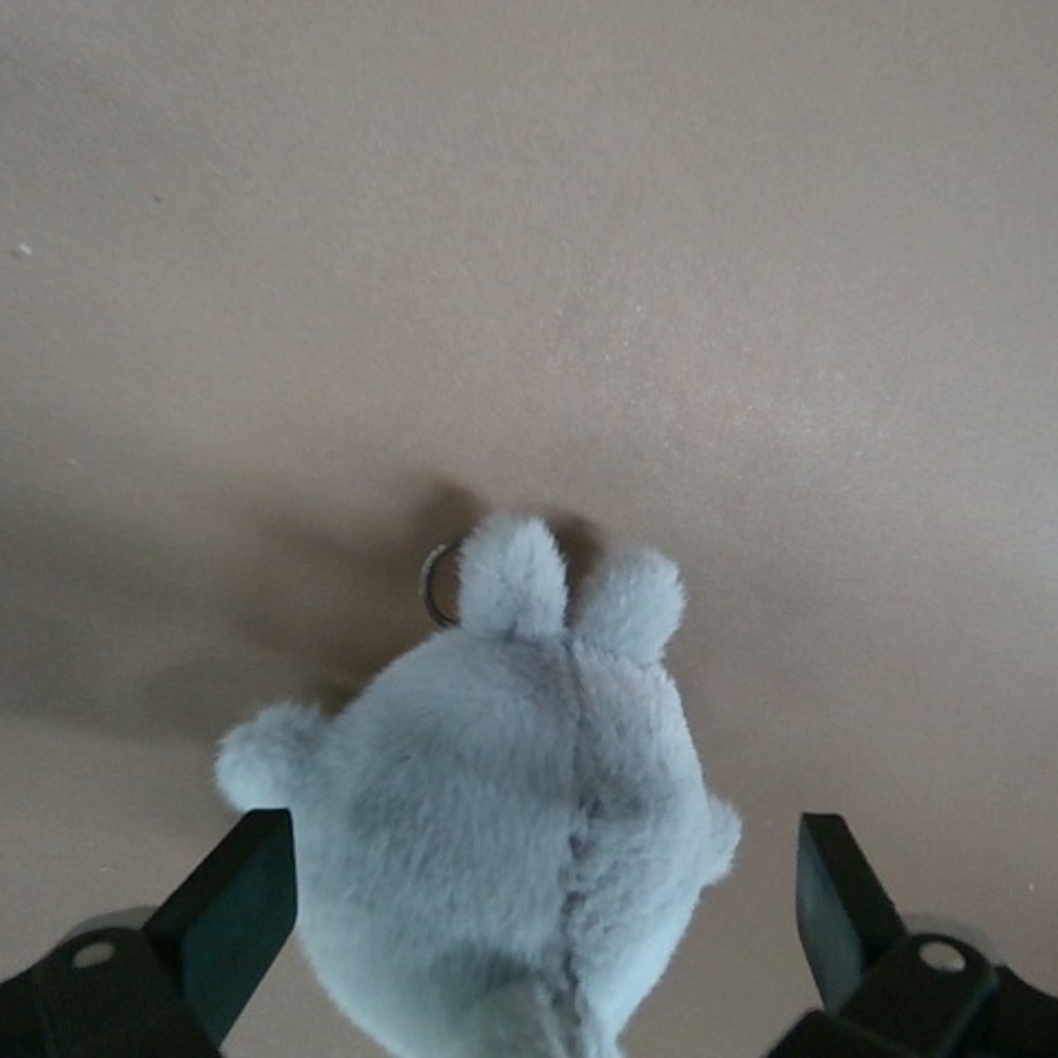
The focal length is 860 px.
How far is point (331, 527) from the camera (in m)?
0.18
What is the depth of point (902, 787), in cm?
26.5
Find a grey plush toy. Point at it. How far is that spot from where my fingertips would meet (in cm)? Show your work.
Where the fingertips would meet: pixel (546, 861), depth ≈ 16.4 cm
Grey plush toy: pixel (508, 816), depth ≈ 15.3 cm
Forward = object depth − fingertip depth = 15.3 − 16.4 = -1.1 cm
Right of the fingertips ≈ -0.6 cm
Down from the fingertips ≈ -1.2 cm
Total distance = √(forward² + right² + down²) = √((-1.1)² + (-0.6)² + (-1.2)²) = 1.7 cm
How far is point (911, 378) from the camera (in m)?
0.22
